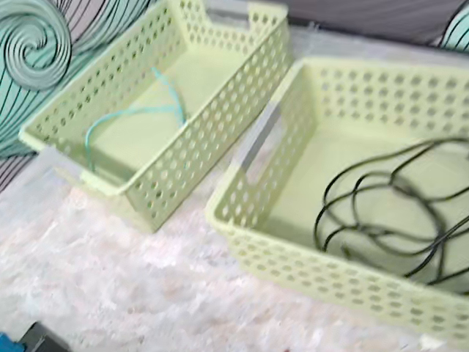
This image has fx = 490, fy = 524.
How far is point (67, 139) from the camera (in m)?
0.64
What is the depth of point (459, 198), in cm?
45.1
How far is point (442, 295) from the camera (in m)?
0.33
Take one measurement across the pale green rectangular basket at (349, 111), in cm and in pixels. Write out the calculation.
Real span: about 22.0 cm
Edges: (421, 332), (457, 66)
Span in pixels = sqrt((457 - 421)^2 + (332 - 66)^2) = 268 px
